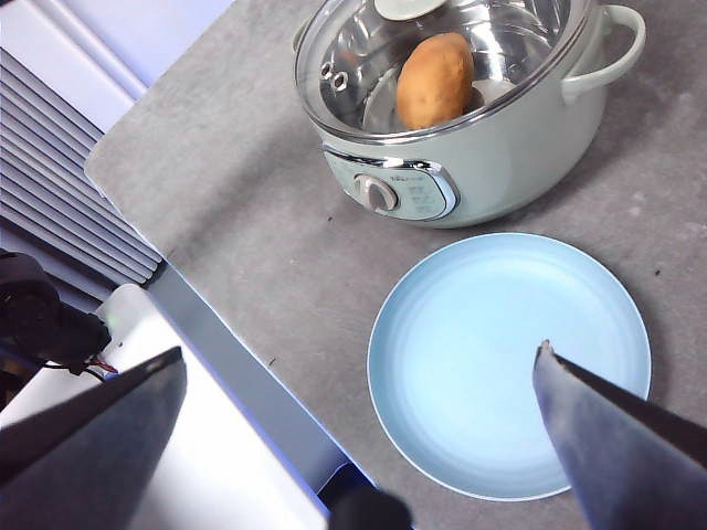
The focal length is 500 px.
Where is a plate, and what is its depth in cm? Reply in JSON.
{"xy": [507, 364], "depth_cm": 37.6}
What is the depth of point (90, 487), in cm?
9.0
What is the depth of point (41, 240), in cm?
148.6
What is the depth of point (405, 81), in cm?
42.4
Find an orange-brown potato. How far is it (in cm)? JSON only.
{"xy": [433, 80], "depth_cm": 41.1}
